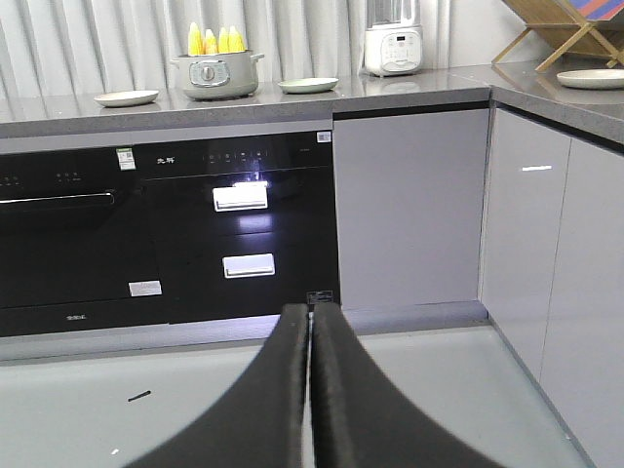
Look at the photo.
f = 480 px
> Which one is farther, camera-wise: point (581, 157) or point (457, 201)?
The farther one is point (457, 201).
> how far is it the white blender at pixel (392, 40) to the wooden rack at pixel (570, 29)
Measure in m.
~0.6m
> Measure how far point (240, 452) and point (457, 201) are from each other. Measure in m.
I'd say 1.5m.
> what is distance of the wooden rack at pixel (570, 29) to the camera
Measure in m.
That's 1.6m.
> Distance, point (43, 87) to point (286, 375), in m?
Straight line: 2.2m.
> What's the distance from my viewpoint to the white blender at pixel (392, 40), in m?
1.7m or so.
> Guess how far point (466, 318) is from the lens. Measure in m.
1.8m or so.
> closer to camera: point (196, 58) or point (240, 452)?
Point (240, 452), I think.
